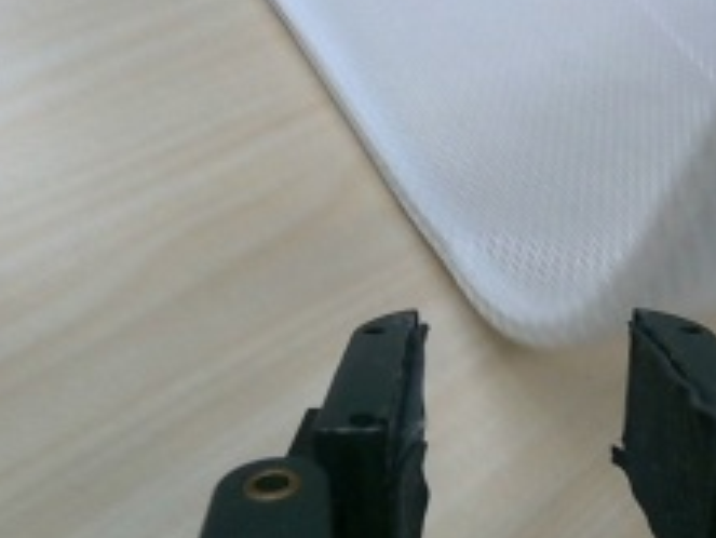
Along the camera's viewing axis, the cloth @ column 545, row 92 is 25.3 centimeters out.
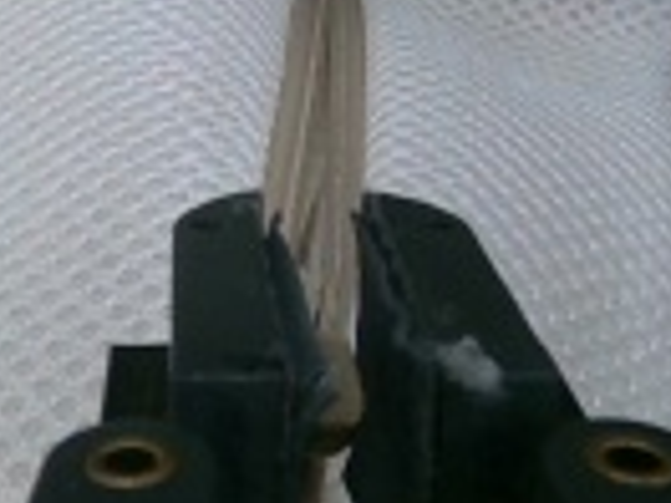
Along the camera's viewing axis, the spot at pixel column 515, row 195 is 19.4 centimeters out.
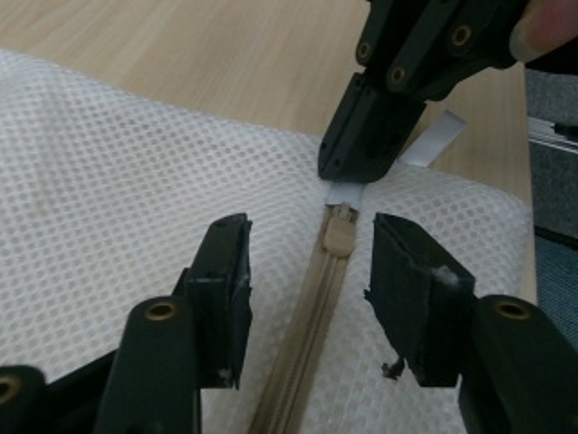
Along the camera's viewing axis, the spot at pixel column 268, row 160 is 15.5 centimeters out.
